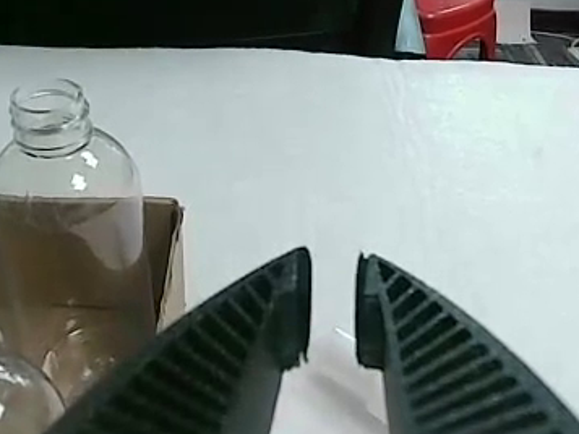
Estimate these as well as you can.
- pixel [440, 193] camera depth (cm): 37.1
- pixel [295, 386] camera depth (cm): 27.5
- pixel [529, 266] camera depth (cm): 33.2
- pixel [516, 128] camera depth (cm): 42.3
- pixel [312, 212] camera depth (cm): 35.3
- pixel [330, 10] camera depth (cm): 67.7
